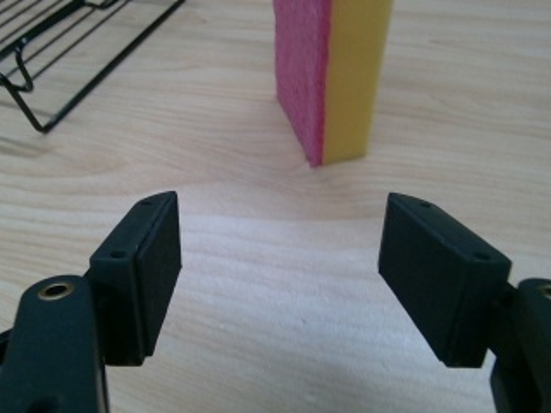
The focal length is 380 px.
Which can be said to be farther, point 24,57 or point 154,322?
point 24,57

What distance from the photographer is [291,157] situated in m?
0.206

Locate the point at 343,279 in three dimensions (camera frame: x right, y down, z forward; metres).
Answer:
(0.029, 0.031, 0.162)

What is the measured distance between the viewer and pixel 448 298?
0.257ft

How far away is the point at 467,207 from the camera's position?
0.596 feet

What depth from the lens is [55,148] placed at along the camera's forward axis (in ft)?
0.723

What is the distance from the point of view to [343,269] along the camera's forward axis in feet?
0.540

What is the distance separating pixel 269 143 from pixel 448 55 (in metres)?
0.141

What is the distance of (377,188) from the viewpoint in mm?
190

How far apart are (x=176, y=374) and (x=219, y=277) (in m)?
0.042

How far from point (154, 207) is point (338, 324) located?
0.093 meters

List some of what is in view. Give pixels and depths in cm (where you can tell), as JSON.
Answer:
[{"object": "black wire rack", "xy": [16, 43]}, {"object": "sponge", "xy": [329, 78], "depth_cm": 15.6}]

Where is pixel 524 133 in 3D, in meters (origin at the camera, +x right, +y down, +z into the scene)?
(0.133, -0.039, 0.209)

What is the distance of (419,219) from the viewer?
0.089 meters

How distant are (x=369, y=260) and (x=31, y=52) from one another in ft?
1.029

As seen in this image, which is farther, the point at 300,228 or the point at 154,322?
the point at 300,228

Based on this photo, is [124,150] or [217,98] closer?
[124,150]

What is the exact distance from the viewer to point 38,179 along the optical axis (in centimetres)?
20.6
